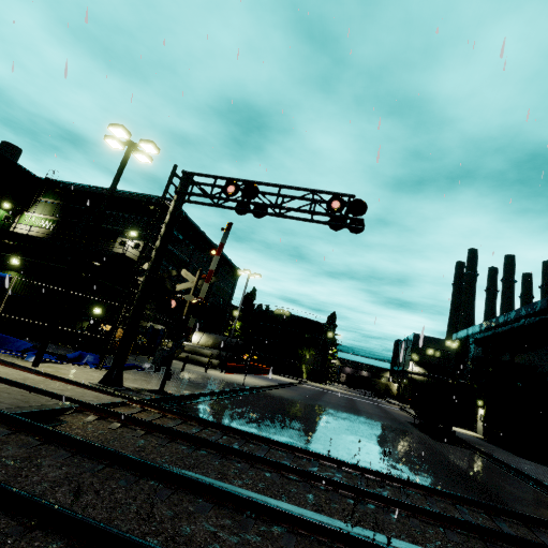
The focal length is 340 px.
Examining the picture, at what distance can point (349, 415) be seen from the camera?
25154 mm

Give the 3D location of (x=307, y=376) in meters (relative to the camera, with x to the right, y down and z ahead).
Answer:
(7.05, 20.91, 70.73)

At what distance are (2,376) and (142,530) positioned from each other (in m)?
8.58

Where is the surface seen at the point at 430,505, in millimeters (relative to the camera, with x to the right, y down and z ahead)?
(3782, 5541, 8239)

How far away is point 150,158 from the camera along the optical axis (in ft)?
54.0

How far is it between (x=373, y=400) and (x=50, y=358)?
175 ft

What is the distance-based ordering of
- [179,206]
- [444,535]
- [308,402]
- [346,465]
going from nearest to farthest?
[444,535], [346,465], [179,206], [308,402]

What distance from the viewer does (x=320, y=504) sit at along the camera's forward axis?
6.95 m

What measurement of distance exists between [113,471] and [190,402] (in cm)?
899

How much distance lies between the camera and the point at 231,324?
264 feet

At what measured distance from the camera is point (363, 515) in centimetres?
684

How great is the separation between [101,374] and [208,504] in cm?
1147

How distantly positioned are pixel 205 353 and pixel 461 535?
108ft

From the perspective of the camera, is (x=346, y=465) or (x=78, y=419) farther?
(x=346, y=465)

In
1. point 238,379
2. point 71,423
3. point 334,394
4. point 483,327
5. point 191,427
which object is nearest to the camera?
point 71,423

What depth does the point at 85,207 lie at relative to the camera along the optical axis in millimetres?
36362

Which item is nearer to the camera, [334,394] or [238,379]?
[238,379]

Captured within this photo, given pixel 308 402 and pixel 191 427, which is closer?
pixel 191 427

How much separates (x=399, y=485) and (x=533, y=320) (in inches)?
816

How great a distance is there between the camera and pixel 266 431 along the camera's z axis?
42.4 ft

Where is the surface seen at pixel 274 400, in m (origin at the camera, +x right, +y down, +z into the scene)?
(0.09, 8.41, 23.34)

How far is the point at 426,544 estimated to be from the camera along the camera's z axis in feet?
20.6

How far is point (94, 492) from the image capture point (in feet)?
17.4
